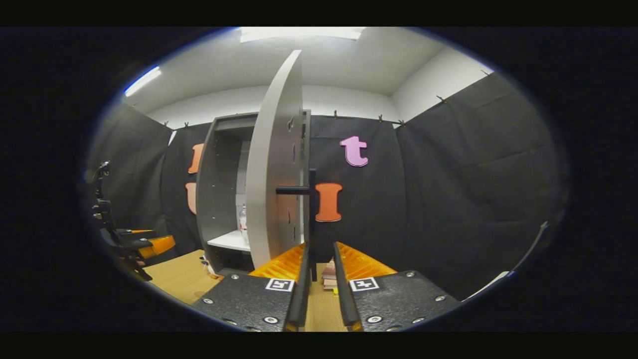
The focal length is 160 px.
Comparing how far the spot at pixel (x=357, y=265) and the spot at pixel (x=371, y=151) are from the camera, the nearer is the spot at pixel (x=357, y=265).
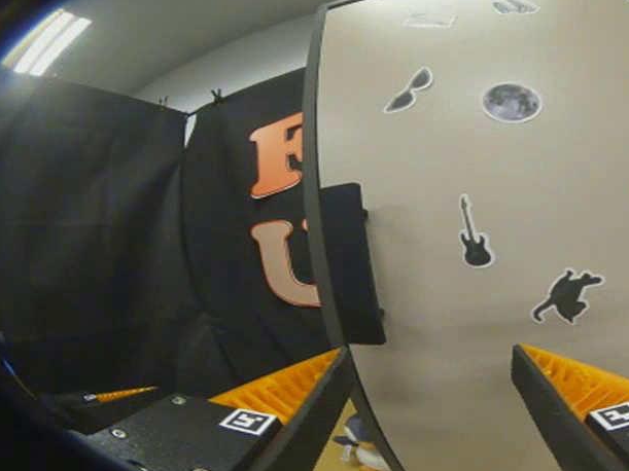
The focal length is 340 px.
Comparing how far the spot at pixel (x=340, y=334) and the spot at pixel (x=196, y=193) are from the camera, the nearer is the spot at pixel (x=340, y=334).
